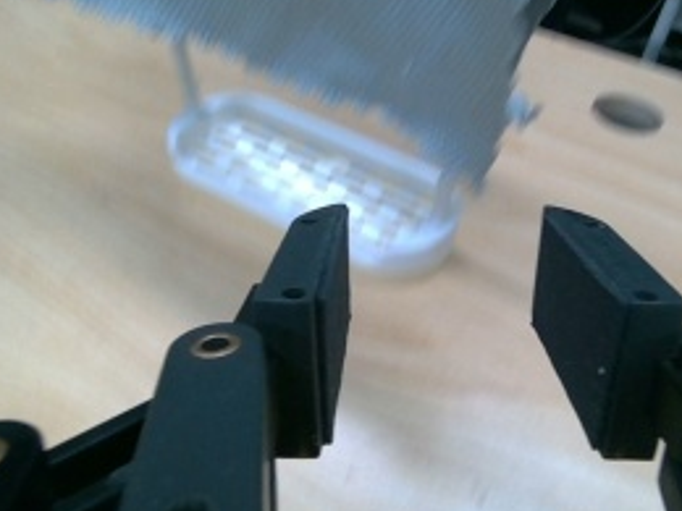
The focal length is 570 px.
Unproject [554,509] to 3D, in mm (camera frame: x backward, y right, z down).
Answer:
(-198, 76, 90)

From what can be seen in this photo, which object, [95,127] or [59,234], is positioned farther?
[95,127]

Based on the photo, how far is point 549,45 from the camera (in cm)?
44.6

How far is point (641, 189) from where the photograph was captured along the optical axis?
0.321 m

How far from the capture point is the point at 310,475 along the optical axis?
0.684 ft

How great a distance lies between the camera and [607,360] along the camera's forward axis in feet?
0.245

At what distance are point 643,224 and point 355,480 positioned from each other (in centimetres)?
21.1

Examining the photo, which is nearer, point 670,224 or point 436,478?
point 436,478

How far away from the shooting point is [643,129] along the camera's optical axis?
14.35 inches

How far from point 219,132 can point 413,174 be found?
0.378 feet

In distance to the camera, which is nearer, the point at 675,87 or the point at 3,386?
the point at 3,386

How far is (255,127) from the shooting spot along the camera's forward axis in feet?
1.099

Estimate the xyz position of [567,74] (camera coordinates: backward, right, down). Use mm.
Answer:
(-415, 173, -138)

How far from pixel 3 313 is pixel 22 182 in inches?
3.62

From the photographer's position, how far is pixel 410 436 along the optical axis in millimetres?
218

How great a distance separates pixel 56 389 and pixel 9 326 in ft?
0.139

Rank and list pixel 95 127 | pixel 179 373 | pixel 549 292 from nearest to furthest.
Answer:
1. pixel 179 373
2. pixel 549 292
3. pixel 95 127

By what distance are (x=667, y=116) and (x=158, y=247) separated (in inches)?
13.52

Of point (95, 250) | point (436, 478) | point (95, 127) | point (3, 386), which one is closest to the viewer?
point (436, 478)

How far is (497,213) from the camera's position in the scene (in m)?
0.305

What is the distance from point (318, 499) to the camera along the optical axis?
0.666 feet

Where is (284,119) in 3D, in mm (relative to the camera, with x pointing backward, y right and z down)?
(-326, -31, -78)
